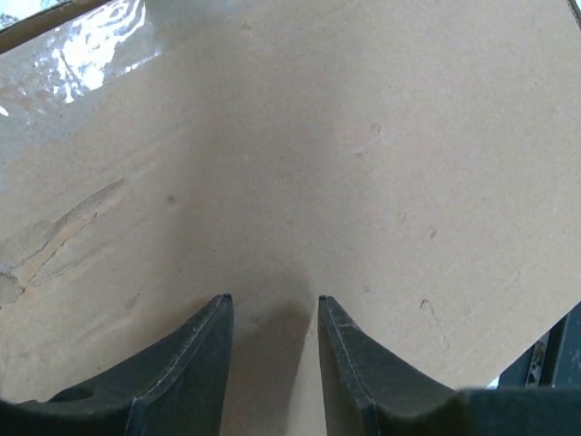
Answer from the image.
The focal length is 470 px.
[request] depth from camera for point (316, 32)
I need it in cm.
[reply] 16.2 centimeters.
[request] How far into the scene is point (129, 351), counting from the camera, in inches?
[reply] 5.5 inches.
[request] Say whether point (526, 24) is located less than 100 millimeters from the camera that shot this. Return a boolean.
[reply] False
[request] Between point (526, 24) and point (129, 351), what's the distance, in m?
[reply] 0.190 meters.
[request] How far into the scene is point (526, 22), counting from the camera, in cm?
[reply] 18.8 centimeters.
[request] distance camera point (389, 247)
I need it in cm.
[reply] 16.7 centimeters.
